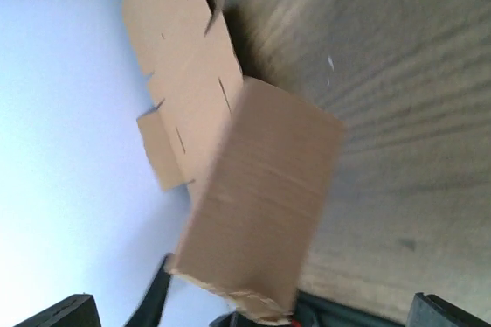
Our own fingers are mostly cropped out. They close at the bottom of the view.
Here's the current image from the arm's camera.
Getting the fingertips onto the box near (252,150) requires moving zero millimetres to the left, twenty-six millimetres up and sixty-six millimetres forward.
